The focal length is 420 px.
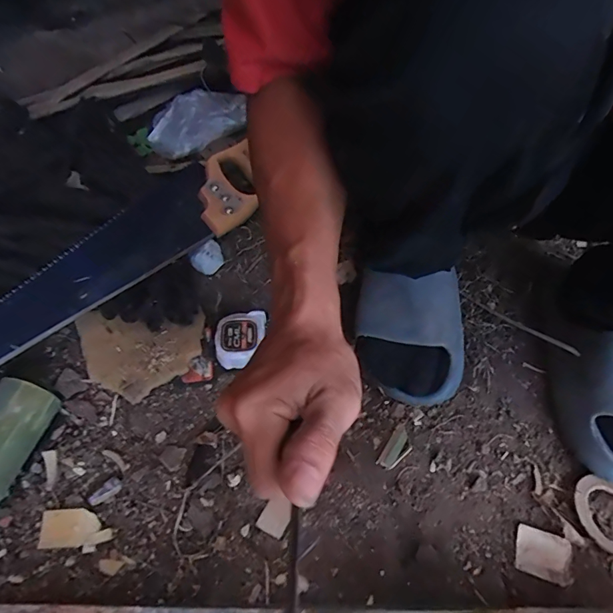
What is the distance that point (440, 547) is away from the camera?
1.283 ft

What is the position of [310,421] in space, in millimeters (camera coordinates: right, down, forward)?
(2, 59, 219)

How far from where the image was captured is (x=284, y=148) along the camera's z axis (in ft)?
1.035

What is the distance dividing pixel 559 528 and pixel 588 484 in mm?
54

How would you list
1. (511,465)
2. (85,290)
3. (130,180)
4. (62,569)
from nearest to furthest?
(62,569) < (511,465) < (85,290) < (130,180)

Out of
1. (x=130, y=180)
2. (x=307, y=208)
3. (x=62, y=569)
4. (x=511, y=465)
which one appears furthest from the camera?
(x=130, y=180)

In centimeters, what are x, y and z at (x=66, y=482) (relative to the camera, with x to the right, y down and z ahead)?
(-23.8, 17.5, 42.3)

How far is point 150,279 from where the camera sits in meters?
0.522

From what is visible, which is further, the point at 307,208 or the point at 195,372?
the point at 195,372

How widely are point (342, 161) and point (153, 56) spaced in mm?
676

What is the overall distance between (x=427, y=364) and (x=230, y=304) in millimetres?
256

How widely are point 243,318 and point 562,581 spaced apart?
40.2 cm

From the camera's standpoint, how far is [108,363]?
49.0cm

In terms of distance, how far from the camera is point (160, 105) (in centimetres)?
73.4

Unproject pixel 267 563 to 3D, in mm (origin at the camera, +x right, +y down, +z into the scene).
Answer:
(-35, 233, 386)

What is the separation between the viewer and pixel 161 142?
69.6 cm

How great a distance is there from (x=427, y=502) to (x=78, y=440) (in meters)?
0.360

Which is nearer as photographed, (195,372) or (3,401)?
(3,401)

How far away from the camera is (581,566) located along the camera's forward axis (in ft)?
1.276

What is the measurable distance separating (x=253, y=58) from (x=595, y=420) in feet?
1.479

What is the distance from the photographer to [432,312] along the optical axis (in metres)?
0.472

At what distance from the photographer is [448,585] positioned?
0.377 meters

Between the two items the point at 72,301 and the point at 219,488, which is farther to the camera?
the point at 72,301
